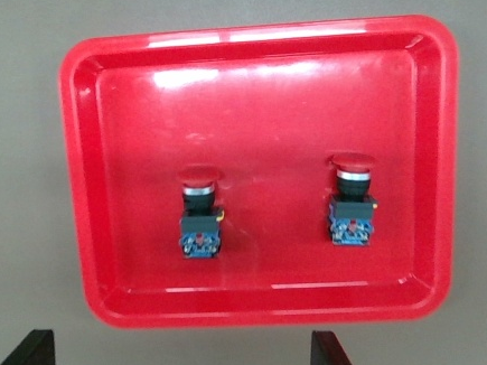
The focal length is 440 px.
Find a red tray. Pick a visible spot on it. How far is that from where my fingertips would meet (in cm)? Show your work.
Where the fingertips would meet: at (184, 340), depth: about 16.4 cm
Red tray: at (256, 103), depth: about 38.8 cm
Forward = object depth - fingertip depth = 38.8 - 16.4 = 22.4 cm
Right of the fingertips: about 5.1 cm
Down from the fingertips: about -12.7 cm
Distance = sqrt(forward^2 + right^2 + down^2) = sqrt(22.4^2 + 5.1^2 + (-12.7)^2) = 26.2 cm
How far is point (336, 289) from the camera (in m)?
0.411
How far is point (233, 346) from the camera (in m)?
0.432
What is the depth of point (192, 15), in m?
0.377
